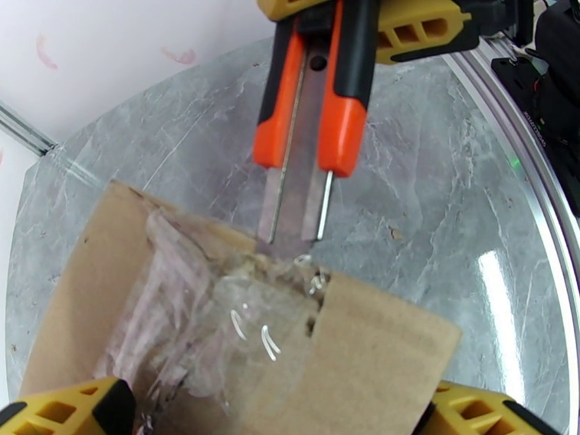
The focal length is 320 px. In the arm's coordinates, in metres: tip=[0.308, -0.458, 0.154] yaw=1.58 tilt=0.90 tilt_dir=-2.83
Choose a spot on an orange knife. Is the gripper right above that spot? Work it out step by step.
Orange knife: at (307, 115)
Spot straight below the gripper: (274, 398)
Error right in the image ≈ 0.021 m
Error up in the image ≈ 0.079 m
Image right, in the arm's axes = (cos(yaw), sin(yaw)) = (cos(1.58), sin(1.58)) = (-0.009, 1.000)
Image up, in the arm's axes = (-sin(yaw), cos(yaw)) = (-1.000, -0.009)
Move = error right × image right + error up × image up = 0.021 × (-0.009, 1.000) + 0.079 × (-1.000, -0.009) = (-0.079, 0.020) m
New position = tip + move = (0.308, -0.458) + (-0.079, 0.020) = (0.229, -0.438) m
Length of the move = √((-0.079)² + 0.020²) = 0.081 m
Lined up (within 0.02 m)? 0.081 ≥ 0.02, so no
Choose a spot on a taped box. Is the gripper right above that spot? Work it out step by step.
Taped box: at (274, 360)
Spot straight below the gripper: (274, 398)
Error right in the image ≈ 0.007 m
Error up in the image ≈ 0.013 m
Image right, in the arm's axes = (cos(yaw), sin(yaw)) = (cos(1.58), sin(1.58)) = (-0.009, 1.000)
Image up, in the arm's axes = (-sin(yaw), cos(yaw)) = (-1.000, -0.009)
Move = error right × image right + error up × image up = 0.007 × (-0.009, 1.000) + 0.013 × (-1.000, -0.009) = (-0.013, 0.007) m
New position = tip + move = (0.308, -0.458) + (-0.013, 0.007) = (0.295, -0.451) m
Length of the move = √((-0.013)² + 0.007²) = 0.015 m
Lined up (within 0.02 m)? 0.015 < 0.02, so yes
